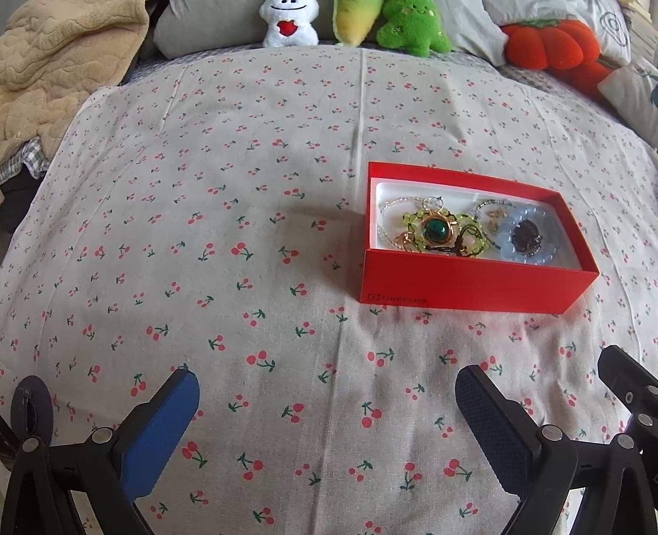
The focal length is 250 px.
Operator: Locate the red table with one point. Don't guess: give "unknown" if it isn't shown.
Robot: unknown
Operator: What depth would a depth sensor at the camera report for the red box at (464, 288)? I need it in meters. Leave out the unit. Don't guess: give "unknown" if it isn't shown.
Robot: 0.190
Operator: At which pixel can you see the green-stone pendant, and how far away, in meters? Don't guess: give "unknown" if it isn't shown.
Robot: (435, 230), 0.194m
